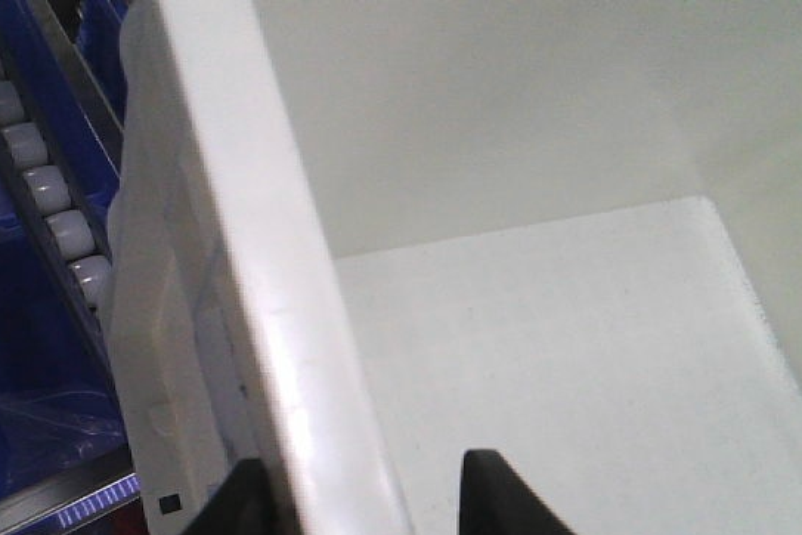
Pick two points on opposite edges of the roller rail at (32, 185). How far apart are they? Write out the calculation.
Physical size ≈ 4.6 cm
Edge pixels: (10, 197), (69, 167)
Size in pixels = √((69 − 10)² + (197 − 167)²) = 66 px
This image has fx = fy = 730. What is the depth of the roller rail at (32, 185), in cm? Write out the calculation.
Distance = focal length × physical size ÷ size in pixels = 730 × 4.6 ÷ 66 = 50.9 cm
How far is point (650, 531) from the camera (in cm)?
35.9
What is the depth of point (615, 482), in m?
0.362
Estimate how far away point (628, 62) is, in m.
0.274
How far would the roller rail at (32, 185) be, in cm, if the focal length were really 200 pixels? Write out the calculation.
Distance = focal length × physical size ÷ size in pixels = 200 × 4.6 ÷ 66 = 13.9 cm
